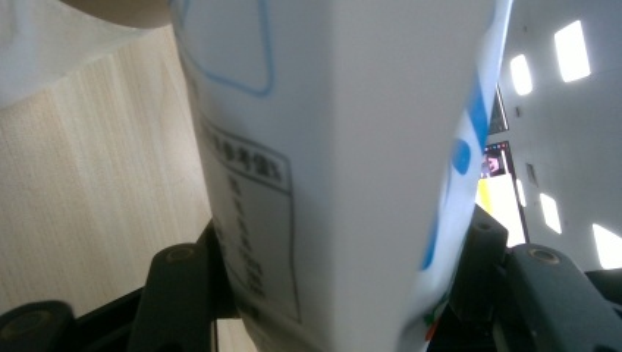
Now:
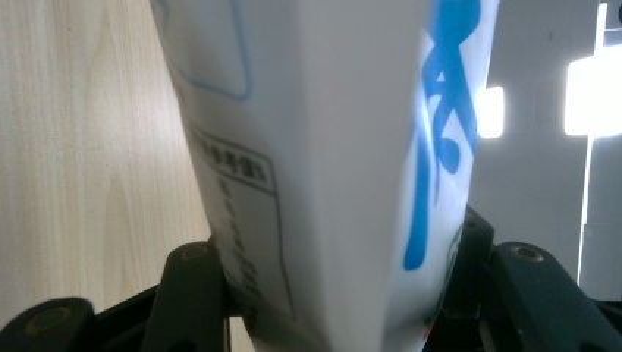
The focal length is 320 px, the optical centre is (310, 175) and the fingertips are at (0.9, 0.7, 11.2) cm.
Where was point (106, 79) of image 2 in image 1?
[175, 120]
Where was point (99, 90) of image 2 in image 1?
[171, 130]
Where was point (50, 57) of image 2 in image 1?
[130, 114]
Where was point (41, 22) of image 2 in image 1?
[118, 86]
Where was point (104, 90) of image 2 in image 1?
[175, 129]
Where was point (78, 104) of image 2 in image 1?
[158, 148]
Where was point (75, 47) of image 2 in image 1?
[146, 100]
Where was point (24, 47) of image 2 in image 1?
[110, 111]
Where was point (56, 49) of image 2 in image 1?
[132, 105]
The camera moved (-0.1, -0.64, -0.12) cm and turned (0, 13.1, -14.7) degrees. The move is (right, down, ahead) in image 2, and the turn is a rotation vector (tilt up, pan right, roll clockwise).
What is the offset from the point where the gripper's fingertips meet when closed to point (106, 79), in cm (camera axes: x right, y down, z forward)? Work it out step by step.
Match in image 1: (175, 120)
Lens distortion: small
With the camera's turn undone = (175, 120) rotated by (0, -13.1, 14.7) degrees = (101, 66)
Shift in y = 66 - 79 = -13 px
Pixels from centre = 66 - 175 = -109 px
Depth = (focal length * move down - pixels from centre * move ahead) / shift = (320 * (-0.64) - (-109) * (-0.12)) / (-13) = (-204.8 - 13.08) / (-13) = -217.88 / (-13) = 16.8 cm
Right of the camera = (x - centre x) * depth / focal length = (106 - 310) * 16.8 / 320 = -10.7 cm
Down from the camera = (y - centre y) * depth / focal length = (79 - 175) * 16.8 / 320 = -5.0 cm
Offset = (right, down, depth) - fingertips = (-10.7, -5.0, 16.8) - (0.9, 0.7, 11.2) = (-11.6, -5.7, 5.6) cm
Between the fingers? no
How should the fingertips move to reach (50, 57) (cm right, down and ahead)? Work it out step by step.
Match in image 1: (130, 114)
Lens distortion: small, but the parallax is too slight for a reliable depth
Depth ≈ 13.5 cm
Right of the camera = (x - centre x) * depth / focal length = (50 - 310) * 13.5 / 320 = -11.0 cm
Down from the camera = (y - centre y) * depth / focal length = (57 - 175) * 13.5 / 320 = -5.0 cm
Offset = (right, down, depth) - fingertips = (-11.0, -5.0, 13.5) - (0.9, 0.7, 11.2) = (-11.9, -5.7, 2.3) cm
Between the fingers? no
